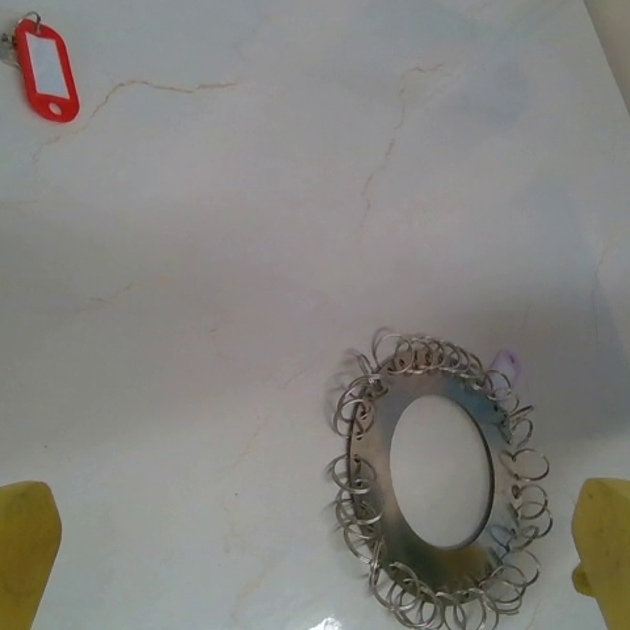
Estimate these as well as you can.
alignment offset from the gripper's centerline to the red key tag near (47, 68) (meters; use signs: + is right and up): -0.12, 0.07
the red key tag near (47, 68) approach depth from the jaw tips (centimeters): 18
